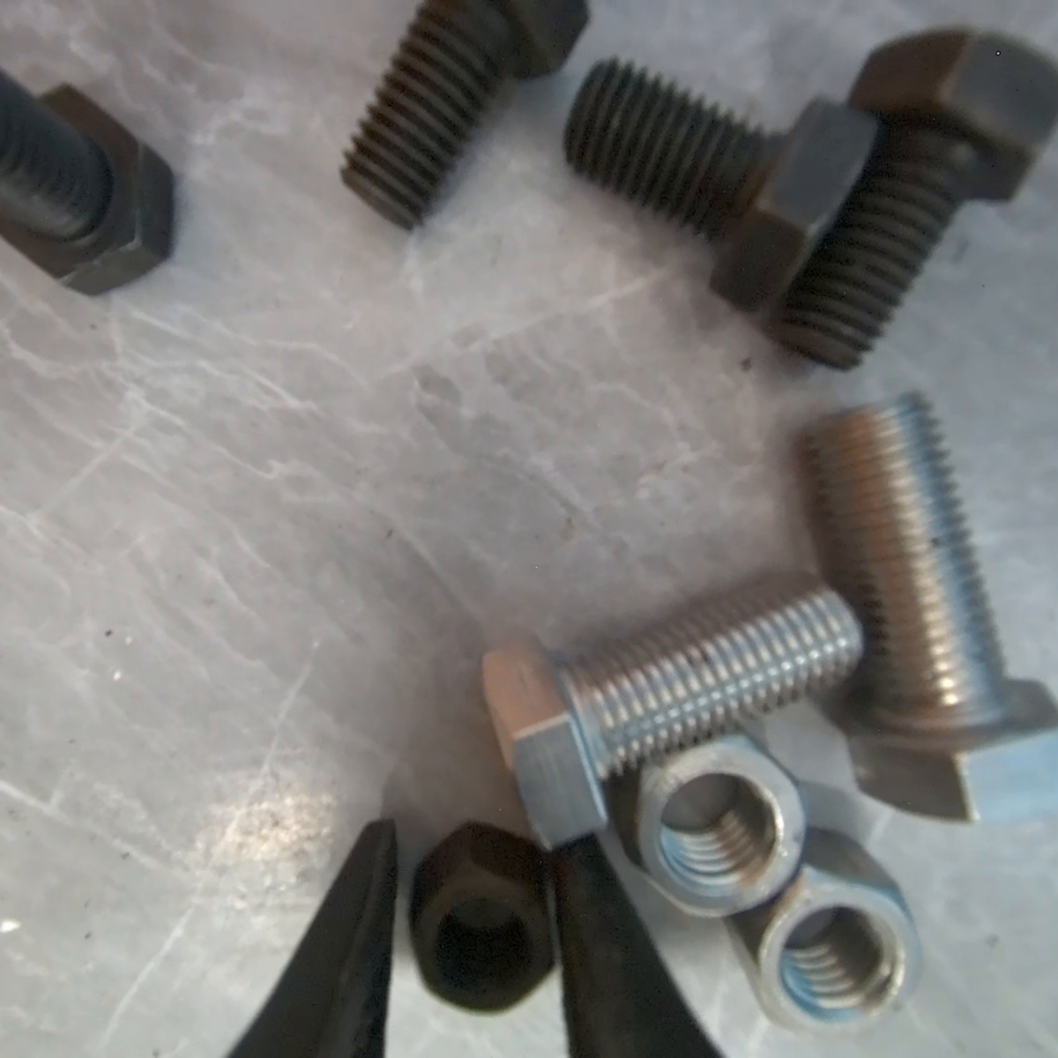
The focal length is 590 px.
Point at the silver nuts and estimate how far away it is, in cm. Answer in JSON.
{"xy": [719, 835], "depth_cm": 9.2}
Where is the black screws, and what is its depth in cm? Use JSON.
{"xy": [14, 156], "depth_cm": 6.6}
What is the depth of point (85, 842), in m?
0.099
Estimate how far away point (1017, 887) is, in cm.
9.6
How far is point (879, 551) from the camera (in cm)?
7.9
